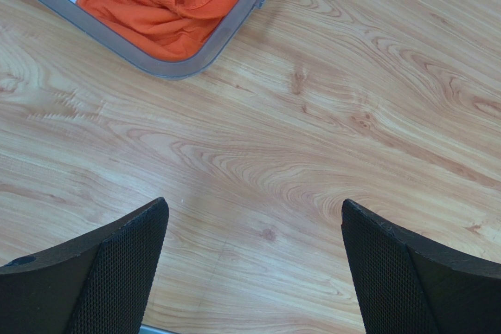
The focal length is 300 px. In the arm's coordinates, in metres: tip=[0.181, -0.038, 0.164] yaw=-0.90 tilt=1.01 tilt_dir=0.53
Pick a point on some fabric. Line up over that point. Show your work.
Fabric: pixel (168, 26)
Where the gripper would land: (221, 206)
Offset right in the picture ~ -0.057 m
Offset up in the picture ~ 0.160 m
Picture right, in the arm's axes = (cos(yaw), sin(yaw)) = (cos(-0.90), sin(-0.90)) = (0.622, -0.783)
Picture up, in the arm's axes = (-sin(yaw), cos(yaw)) = (0.783, 0.622)
Move = offset right * picture right + offset up * picture up = -0.057 * (0.622, -0.783) + 0.160 * (0.783, 0.622) = (0.090, 0.144) m
Target = tip + move = (0.181, -0.038) + (0.090, 0.144) = (0.271, 0.106) m
Length of the move = sqrt(0.090**2 + 0.144**2) = 0.170 m
Lined up to begin with (within 0.02 m)? 0.170 >= 0.02, so no
